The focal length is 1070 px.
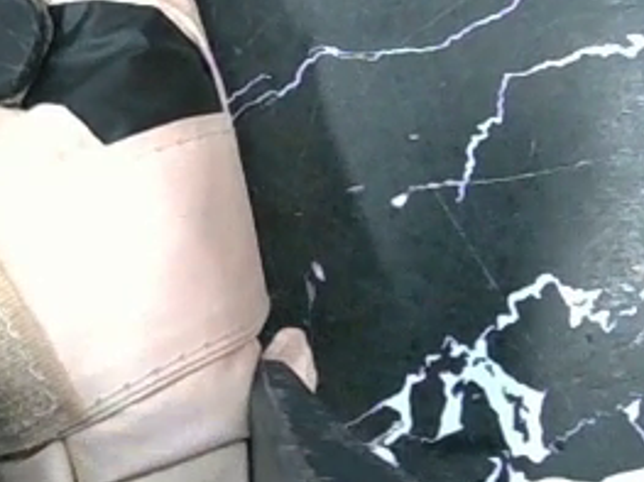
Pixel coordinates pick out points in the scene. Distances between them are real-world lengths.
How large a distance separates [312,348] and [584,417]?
44 millimetres

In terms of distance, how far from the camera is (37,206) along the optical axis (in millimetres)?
123

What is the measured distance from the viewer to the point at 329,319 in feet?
0.588

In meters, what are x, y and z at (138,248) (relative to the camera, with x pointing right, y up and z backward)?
(-0.023, -0.001, -0.127)

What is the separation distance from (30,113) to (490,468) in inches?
3.75

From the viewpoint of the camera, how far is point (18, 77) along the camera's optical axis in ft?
0.420

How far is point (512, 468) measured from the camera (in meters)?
0.176

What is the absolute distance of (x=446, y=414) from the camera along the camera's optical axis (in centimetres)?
17.7

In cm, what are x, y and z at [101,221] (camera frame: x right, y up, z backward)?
(-2.7, 0.2, -12.6)

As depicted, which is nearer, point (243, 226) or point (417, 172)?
point (243, 226)

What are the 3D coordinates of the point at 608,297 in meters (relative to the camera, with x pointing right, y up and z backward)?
(0.043, -0.009, -0.172)

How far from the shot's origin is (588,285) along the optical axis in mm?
172

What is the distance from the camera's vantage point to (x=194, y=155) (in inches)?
5.30

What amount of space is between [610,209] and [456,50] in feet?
0.113

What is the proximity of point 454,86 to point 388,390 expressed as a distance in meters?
0.050

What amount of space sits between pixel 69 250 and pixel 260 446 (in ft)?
0.106

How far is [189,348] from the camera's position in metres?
0.129

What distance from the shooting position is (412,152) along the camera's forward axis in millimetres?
175

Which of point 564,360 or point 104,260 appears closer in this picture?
point 104,260
